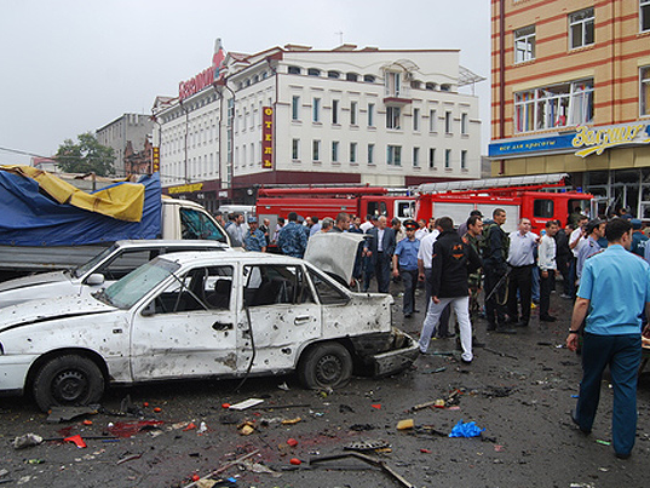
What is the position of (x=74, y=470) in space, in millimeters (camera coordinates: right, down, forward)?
(-1881, 1699, 4499)

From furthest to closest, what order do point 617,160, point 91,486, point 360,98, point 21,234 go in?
point 360,98, point 617,160, point 21,234, point 91,486

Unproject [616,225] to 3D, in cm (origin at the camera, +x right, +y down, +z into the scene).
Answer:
(249, -16, 516)

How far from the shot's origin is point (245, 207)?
113 ft

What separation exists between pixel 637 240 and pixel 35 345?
8.29 meters

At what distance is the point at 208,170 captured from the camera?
188 feet

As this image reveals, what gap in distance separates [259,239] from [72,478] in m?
10.4

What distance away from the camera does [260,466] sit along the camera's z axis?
4667mm

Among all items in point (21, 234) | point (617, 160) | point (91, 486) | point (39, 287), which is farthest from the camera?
point (617, 160)

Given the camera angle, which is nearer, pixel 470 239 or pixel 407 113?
pixel 470 239

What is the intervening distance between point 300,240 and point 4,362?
877 centimetres

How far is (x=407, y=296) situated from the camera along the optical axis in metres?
11.4

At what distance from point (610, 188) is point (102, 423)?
23.6 meters

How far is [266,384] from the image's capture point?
6837 mm

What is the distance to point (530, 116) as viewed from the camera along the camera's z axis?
27041 millimetres

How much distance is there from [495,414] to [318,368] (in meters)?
1.90

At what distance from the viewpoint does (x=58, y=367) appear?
5.60 metres

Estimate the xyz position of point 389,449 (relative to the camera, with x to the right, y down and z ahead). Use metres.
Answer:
(0.54, 1.73, 5.06)

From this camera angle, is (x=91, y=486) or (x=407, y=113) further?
(x=407, y=113)

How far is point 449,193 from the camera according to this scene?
2121 centimetres

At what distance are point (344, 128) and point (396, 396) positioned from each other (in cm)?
4187

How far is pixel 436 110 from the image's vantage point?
167ft

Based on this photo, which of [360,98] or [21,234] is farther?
[360,98]
